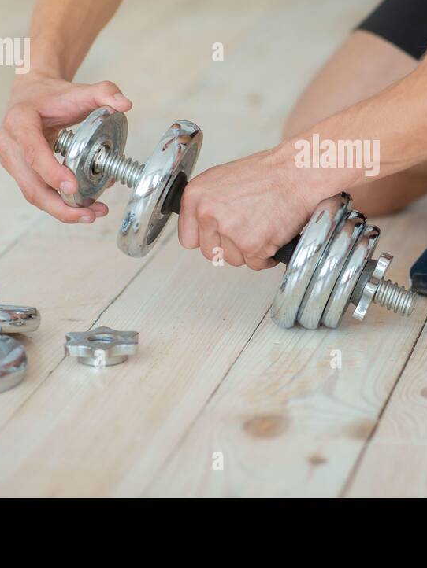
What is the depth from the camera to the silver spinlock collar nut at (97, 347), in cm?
111.4
